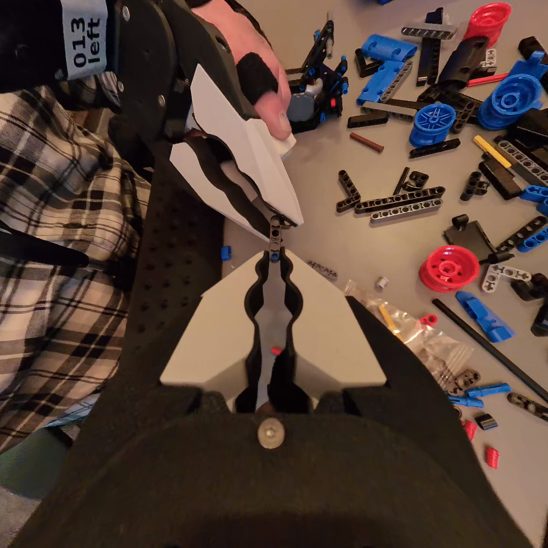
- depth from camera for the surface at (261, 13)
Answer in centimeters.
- 36.4 cm
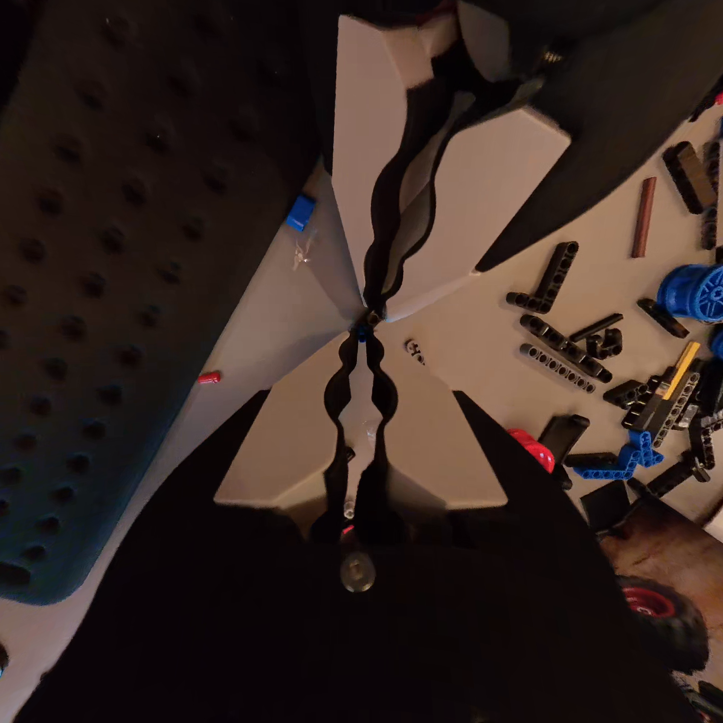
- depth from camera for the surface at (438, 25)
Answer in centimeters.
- 7.9 cm
